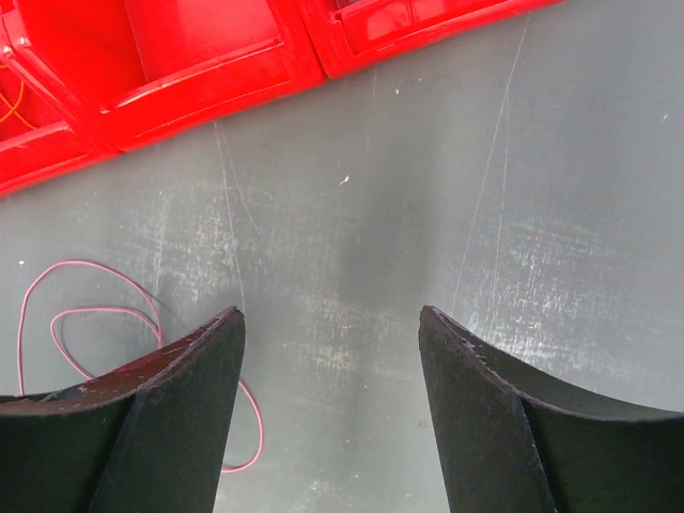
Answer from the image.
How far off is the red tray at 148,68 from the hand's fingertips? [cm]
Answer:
20.1
